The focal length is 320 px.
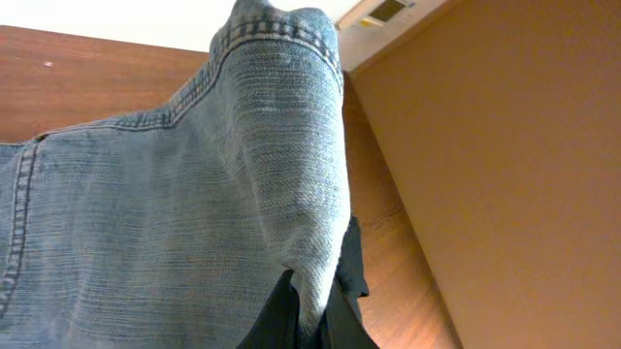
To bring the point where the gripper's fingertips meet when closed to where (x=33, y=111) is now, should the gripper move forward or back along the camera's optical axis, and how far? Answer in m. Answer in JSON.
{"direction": "forward", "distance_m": 0.250}

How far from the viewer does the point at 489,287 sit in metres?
0.70

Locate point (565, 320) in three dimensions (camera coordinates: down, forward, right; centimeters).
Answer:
(28.9, 62.1, 50.4)

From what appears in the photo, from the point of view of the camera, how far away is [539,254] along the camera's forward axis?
629 millimetres

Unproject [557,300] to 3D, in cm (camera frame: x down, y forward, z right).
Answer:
(25.0, 62.4, 49.0)

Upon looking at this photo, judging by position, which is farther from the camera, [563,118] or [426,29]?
[426,29]

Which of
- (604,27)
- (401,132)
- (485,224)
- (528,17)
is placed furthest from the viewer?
(401,132)

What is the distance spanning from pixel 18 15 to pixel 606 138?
863 millimetres

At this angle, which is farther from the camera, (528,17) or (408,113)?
(408,113)

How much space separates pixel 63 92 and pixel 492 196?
0.76 metres

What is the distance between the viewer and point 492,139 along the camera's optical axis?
64.6cm

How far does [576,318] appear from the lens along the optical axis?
60.9 cm

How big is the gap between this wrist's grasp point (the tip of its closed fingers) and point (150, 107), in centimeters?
43.0

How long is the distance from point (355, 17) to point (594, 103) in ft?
1.45

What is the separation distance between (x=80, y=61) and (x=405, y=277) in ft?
2.29

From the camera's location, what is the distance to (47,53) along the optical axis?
1.224 feet

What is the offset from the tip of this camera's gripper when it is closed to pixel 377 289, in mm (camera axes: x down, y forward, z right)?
(194, 533, 132)

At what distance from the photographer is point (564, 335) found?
0.63 m

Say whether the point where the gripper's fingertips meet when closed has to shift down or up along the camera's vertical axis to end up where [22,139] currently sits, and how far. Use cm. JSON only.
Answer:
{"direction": "up", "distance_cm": 7.2}

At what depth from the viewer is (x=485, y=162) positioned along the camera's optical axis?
664 millimetres

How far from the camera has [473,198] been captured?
2.272ft

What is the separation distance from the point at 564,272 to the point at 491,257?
0.13 m

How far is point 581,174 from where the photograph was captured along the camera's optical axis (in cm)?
56.1

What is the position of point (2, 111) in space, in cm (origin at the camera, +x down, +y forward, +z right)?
(-6.8, 32.7, -32.5)

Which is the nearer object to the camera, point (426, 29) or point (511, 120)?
point (511, 120)

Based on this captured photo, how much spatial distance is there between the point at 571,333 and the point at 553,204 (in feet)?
0.87

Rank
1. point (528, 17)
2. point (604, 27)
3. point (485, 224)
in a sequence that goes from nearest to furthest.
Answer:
point (604, 27), point (528, 17), point (485, 224)
